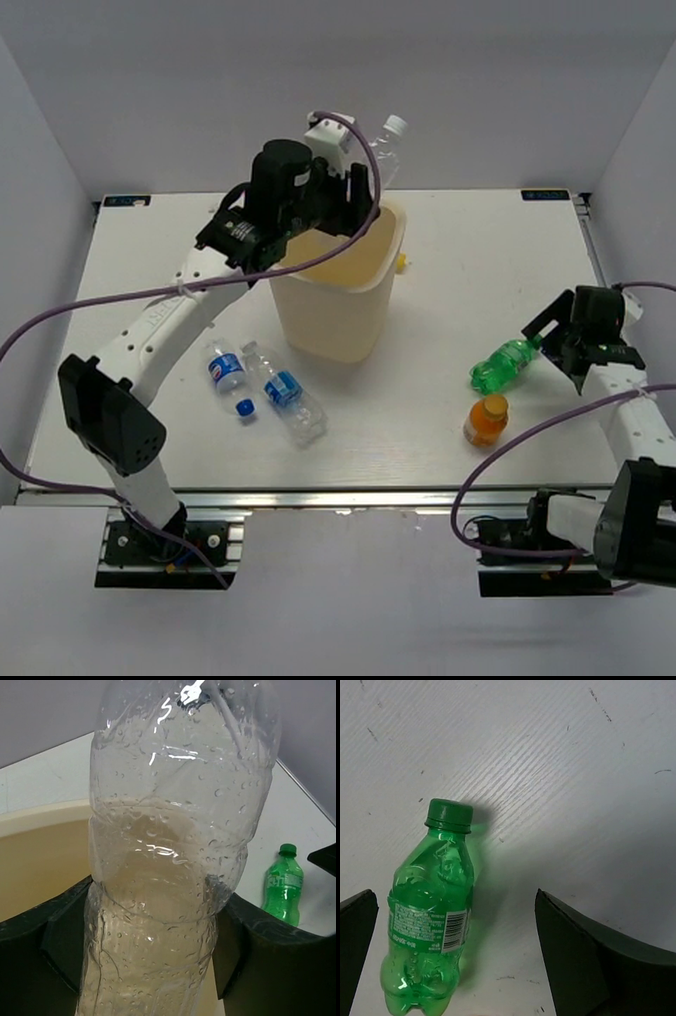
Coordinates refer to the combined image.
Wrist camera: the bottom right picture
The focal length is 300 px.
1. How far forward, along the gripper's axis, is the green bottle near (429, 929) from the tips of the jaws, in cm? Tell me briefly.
About 0.6 cm along the axis.
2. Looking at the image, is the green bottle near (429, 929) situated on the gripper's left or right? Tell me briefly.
Left.
